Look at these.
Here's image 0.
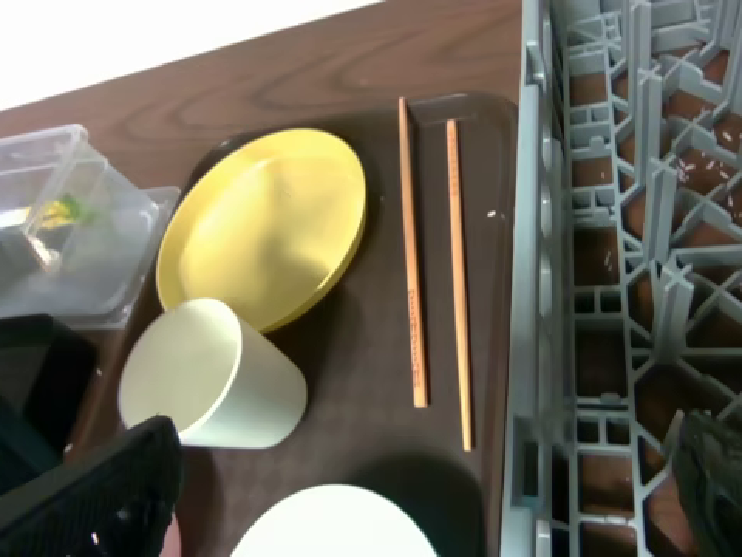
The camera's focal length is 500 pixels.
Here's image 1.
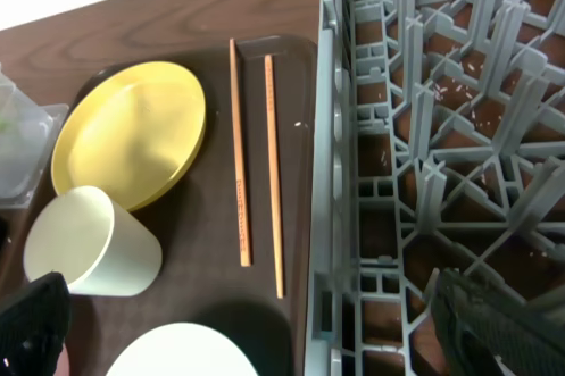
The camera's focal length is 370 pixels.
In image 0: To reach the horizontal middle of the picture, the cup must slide right.
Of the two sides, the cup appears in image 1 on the left.
